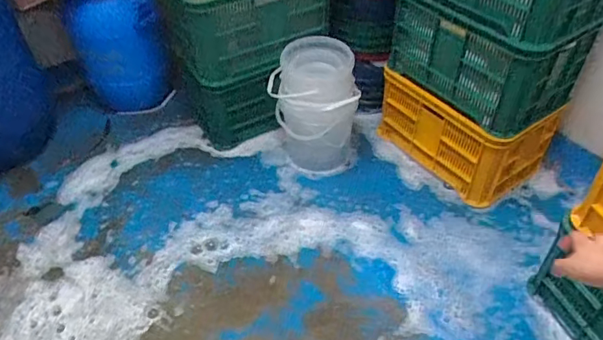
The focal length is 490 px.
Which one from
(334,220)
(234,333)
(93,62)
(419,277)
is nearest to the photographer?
(234,333)

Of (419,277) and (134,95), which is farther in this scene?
(134,95)

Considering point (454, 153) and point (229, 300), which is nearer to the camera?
point (229, 300)

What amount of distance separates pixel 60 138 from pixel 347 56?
106.8 centimetres

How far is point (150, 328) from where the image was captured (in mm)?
1315

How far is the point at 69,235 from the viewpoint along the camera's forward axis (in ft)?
5.068

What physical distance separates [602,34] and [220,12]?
3.455 ft

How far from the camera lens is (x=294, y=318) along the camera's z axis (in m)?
1.342

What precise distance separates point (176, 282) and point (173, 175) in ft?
1.532

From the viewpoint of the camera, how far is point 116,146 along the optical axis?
1828 millimetres

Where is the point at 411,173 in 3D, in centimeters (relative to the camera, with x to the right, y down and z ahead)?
(39.3, 1.3, 173.8)

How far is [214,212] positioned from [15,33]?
893 mm

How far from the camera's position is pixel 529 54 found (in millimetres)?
1246

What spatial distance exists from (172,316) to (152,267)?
0.570 feet

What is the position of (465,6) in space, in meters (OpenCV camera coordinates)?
(0.443, -0.443, 1.317)

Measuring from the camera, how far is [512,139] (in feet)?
4.720

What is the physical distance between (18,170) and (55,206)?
0.243 meters

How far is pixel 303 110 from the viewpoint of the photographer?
1553 millimetres

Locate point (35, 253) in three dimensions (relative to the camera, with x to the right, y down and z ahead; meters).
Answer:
(-0.812, 0.254, 1.484)

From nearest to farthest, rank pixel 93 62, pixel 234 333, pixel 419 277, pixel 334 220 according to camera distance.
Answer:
pixel 234 333, pixel 419 277, pixel 334 220, pixel 93 62

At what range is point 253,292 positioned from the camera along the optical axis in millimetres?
1394

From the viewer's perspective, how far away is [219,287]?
4.595ft

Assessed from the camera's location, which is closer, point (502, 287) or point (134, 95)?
point (502, 287)
